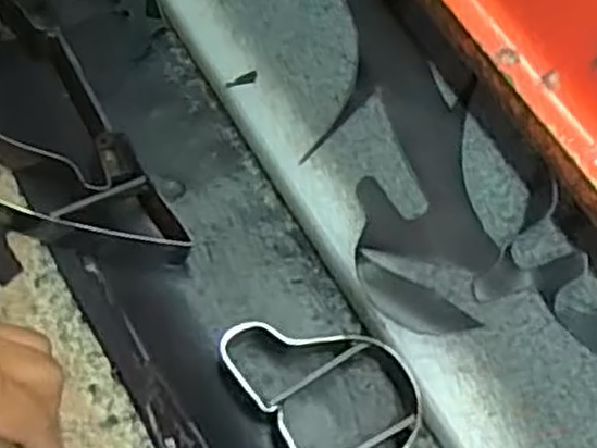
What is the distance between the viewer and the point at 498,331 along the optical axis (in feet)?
1.60

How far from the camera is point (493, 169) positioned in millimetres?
523

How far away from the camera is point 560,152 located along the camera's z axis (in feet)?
1.54

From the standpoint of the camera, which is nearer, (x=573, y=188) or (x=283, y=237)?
(x=573, y=188)

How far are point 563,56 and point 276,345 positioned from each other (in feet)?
0.76

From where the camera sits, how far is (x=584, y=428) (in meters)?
0.47

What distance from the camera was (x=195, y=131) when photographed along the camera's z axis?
55.2cm

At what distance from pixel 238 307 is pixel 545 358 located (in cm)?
18.2

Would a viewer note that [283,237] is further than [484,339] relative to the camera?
Yes

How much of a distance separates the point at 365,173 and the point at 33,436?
0.24 metres

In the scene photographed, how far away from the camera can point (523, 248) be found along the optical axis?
1.660 feet

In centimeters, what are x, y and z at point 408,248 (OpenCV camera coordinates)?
(6.6, 1.4, 50.2)

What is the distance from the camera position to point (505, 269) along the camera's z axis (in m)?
0.50

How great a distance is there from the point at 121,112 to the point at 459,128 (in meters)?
0.22

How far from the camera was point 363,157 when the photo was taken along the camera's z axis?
52.0 cm

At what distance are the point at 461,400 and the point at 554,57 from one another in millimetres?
199

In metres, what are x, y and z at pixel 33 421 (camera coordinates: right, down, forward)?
(-0.129, 0.096, 0.411)

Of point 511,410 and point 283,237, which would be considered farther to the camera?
point 283,237

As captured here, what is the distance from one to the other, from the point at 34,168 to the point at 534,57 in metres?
0.31

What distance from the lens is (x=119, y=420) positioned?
470mm

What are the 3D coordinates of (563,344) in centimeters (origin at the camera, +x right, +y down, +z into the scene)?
(15.3, 6.8, 49.0)
